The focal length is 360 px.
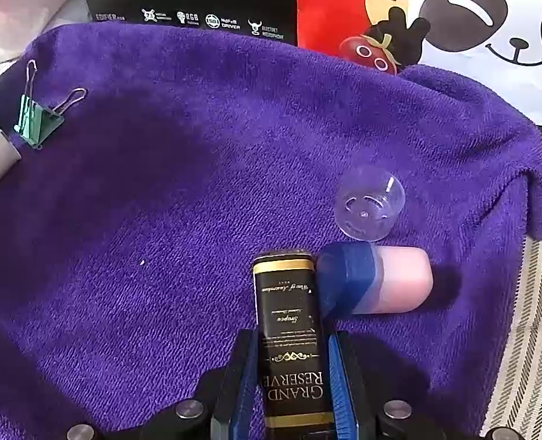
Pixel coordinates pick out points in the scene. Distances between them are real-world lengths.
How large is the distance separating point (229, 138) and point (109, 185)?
6.6cm

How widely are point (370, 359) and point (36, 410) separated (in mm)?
141

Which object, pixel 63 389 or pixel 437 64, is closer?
pixel 63 389

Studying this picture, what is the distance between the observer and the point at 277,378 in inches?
4.20

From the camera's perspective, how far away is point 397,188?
0.494ft

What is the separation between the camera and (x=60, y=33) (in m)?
0.22

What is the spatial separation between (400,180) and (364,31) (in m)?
0.08

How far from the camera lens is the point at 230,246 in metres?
0.15

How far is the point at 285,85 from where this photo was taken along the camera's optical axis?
173 mm

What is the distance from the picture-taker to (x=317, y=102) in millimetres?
169

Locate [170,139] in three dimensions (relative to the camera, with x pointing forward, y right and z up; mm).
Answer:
(180, -53, 43)

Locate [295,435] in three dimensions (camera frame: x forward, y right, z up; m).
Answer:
(0.098, 0.007, -0.068)

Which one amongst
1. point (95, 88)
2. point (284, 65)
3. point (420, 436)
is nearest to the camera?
point (420, 436)

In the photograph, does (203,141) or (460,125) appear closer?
(460,125)

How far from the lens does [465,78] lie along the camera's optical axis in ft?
0.45

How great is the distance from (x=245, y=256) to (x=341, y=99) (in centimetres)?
8.7

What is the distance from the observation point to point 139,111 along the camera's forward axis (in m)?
0.20

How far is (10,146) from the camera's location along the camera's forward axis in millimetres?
173

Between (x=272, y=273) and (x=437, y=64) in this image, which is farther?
(x=437, y=64)

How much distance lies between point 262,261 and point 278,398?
49 millimetres

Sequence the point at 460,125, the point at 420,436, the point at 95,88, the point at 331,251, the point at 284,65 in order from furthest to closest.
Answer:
the point at 95,88 → the point at 284,65 → the point at 460,125 → the point at 331,251 → the point at 420,436

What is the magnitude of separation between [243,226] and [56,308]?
0.310ft

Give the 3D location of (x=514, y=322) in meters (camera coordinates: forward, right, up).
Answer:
(0.126, 0.107, -0.043)
